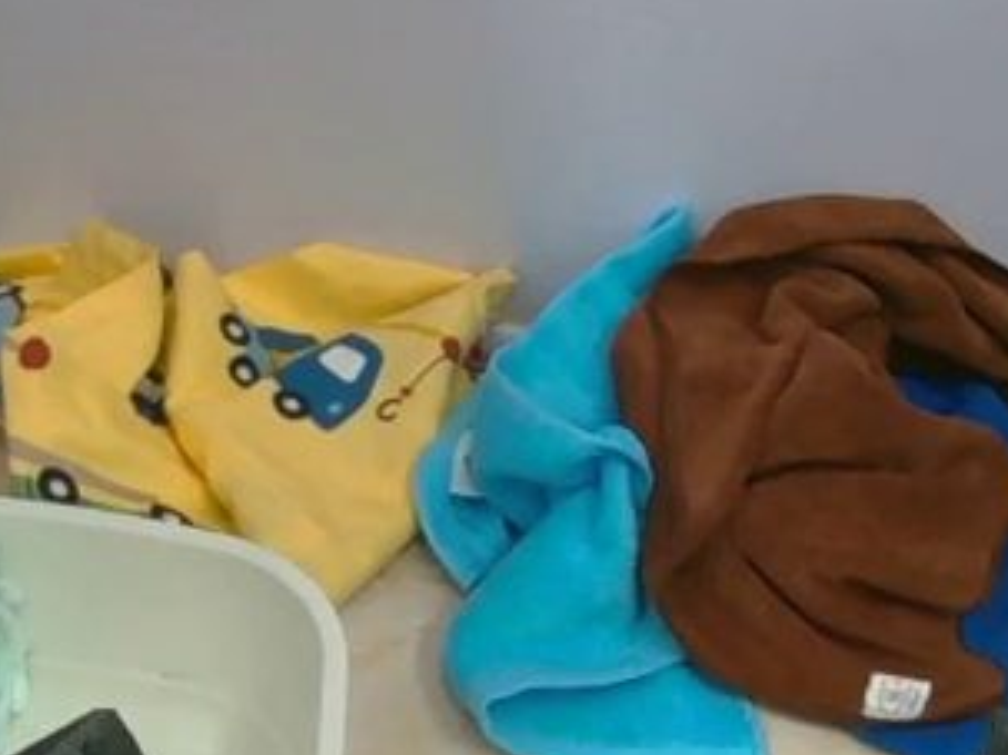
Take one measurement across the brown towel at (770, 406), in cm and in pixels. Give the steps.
True span ≈ 18.9 cm
Edge pixels: (639, 310), (995, 571)
Apparent span = √((995 − 639)² + (571 − 310)²) = 441 px
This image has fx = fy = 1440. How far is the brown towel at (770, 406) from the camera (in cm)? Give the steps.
Depth = focal length × true span / apparent span = 1440 × 18.9 / 441 = 61.7 cm
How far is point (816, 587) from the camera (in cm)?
57.2
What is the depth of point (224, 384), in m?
0.646
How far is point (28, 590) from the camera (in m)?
0.512
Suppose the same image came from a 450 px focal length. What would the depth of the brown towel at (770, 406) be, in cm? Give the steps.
Depth = focal length × true span / apparent span = 450 × 18.9 / 441 = 19.3 cm
